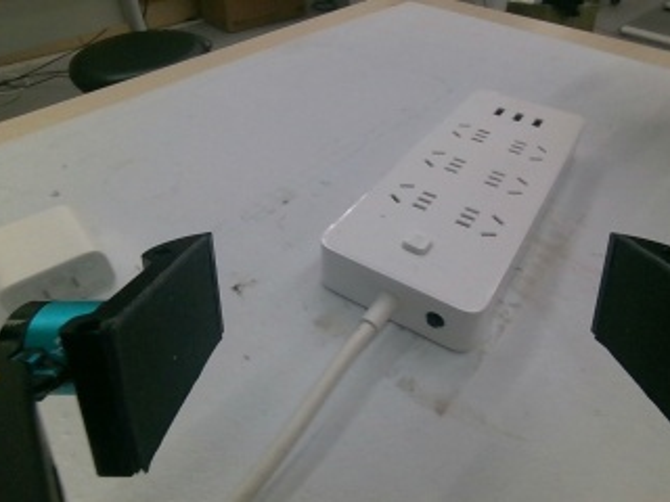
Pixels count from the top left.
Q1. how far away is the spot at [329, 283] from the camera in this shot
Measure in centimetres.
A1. 23.6

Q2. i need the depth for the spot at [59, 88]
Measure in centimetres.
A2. 200.2

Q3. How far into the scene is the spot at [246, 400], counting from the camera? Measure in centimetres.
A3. 19.7

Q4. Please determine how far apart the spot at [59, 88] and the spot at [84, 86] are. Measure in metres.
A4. 1.192

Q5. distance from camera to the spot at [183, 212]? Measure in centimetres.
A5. 29.0

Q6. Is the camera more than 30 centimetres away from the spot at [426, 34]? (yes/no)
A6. Yes

